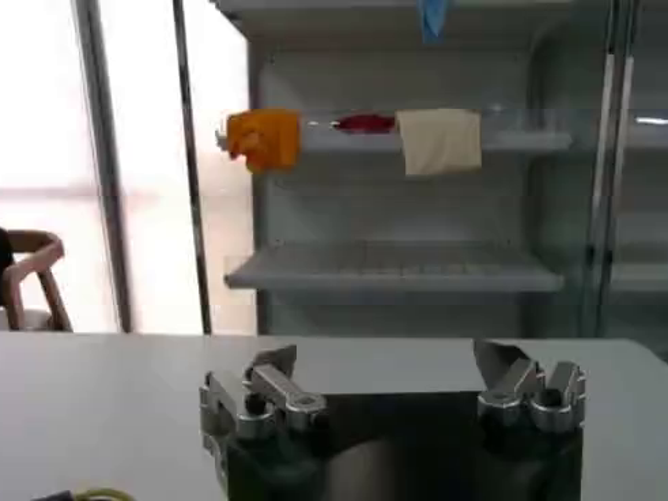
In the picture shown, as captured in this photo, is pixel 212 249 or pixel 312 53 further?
pixel 212 249

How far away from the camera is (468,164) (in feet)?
3.59

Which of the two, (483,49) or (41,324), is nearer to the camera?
(483,49)

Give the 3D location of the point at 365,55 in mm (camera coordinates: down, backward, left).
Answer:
(-630, -1463, -103)

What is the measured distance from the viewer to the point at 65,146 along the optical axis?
75.92 inches

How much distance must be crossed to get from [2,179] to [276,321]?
1.34 meters

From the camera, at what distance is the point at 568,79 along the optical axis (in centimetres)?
113.1

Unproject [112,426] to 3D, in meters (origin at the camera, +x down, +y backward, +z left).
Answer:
(0.178, -0.471, 0.222)

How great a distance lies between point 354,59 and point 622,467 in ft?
4.54

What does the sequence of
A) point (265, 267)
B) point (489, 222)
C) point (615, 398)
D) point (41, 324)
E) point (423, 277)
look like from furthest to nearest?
1. point (41, 324)
2. point (489, 222)
3. point (265, 267)
4. point (423, 277)
5. point (615, 398)

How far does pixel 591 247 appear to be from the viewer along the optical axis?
3.286 feet

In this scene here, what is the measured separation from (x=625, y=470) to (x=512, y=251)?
1.09 metres

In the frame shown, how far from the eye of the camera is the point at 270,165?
1167 millimetres

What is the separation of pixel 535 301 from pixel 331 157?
32.51 inches

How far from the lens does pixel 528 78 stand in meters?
1.38

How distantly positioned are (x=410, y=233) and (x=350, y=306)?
1.088ft

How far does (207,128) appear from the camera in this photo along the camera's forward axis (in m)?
1.78

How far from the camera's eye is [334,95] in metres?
1.50

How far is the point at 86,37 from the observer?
70.91 inches

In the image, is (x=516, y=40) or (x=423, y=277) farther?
(x=516, y=40)

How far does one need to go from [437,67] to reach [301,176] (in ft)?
1.86

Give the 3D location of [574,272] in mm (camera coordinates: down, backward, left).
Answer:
(57, -1094, -615)

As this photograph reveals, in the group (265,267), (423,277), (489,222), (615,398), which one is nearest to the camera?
(615,398)
